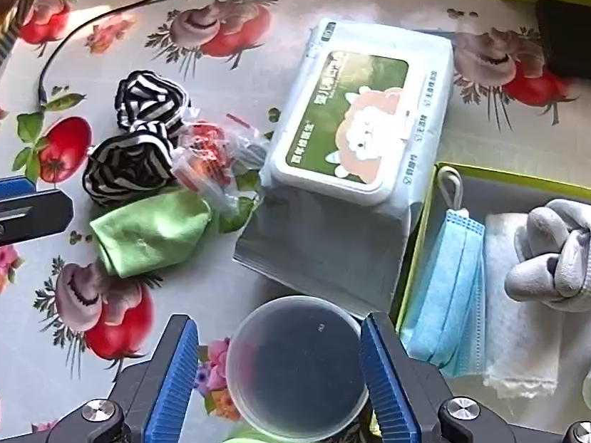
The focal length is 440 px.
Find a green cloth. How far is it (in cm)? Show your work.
Pixel: (152, 233)
Opposite edges: (144, 198), (165, 266)
Size in pixels = √((165 − 144)² + (266 − 198)²) = 71 px
Physical size ≈ 5.0 cm
Depth = focal length × physical size ÷ size in pixels = 440 × 5.0 ÷ 71 = 31.0 cm
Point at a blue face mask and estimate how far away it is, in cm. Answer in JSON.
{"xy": [445, 320], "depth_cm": 20.4}
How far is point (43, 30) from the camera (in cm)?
41.7
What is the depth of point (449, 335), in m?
0.202
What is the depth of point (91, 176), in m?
0.310
